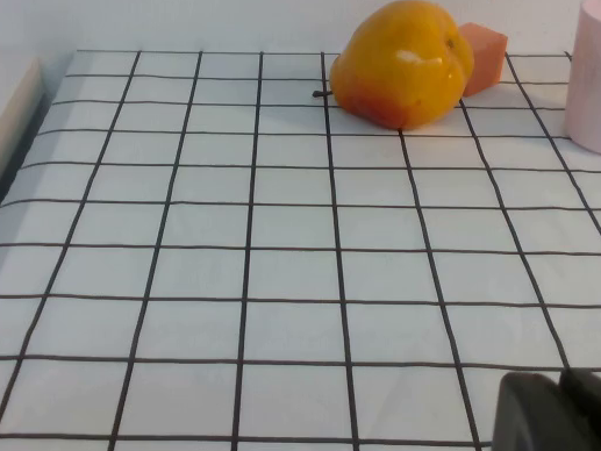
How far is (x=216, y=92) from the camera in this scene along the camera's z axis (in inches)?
19.24

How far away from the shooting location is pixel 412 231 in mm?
372

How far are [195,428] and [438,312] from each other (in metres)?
0.123

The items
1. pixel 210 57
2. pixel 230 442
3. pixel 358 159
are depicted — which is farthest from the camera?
pixel 210 57

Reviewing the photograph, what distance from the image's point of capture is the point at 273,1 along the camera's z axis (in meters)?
0.514

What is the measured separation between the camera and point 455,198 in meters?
0.396

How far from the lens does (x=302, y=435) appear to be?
271 millimetres

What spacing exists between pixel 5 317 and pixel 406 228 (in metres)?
0.201

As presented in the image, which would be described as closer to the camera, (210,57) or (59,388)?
(59,388)

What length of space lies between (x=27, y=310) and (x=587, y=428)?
0.279 meters

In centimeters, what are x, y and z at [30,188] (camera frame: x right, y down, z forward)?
(-15.1, -2.1, 39.6)

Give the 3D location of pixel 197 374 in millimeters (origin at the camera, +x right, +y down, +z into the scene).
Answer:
(-43, 62, 293)

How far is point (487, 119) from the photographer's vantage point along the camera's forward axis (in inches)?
18.40

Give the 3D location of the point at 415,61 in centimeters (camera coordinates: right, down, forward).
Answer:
(6.7, -9.6, 41.8)

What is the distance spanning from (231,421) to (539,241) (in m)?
0.189

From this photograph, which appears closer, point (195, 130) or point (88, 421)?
point (88, 421)

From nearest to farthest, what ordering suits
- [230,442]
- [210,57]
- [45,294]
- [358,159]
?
[230,442]
[45,294]
[358,159]
[210,57]

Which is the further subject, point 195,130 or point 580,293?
point 195,130

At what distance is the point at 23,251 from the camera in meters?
0.353

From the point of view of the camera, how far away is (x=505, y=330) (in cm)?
31.7

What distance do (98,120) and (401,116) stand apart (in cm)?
19.3

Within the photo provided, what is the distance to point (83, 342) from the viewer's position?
30.6 cm

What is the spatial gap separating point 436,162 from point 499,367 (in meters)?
0.159
